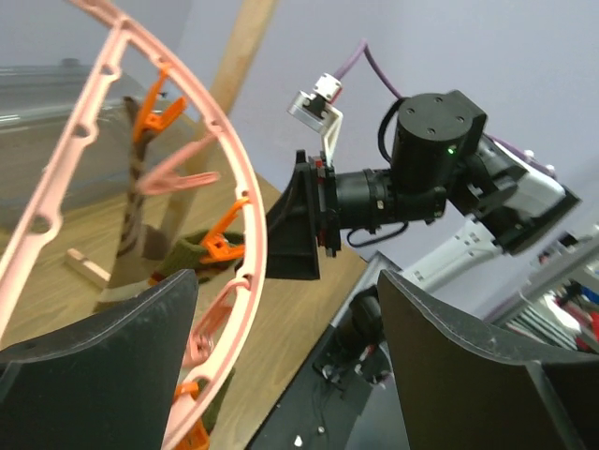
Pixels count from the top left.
**Question:** In order to align with the orange clip seen at x=215, y=243, should the arm translate left or right?
**Answer:** left

**Question:** How far must you still advance to be level with the orange clip seen at x=215, y=243, in cm? Digits only.
**Answer:** 8.8

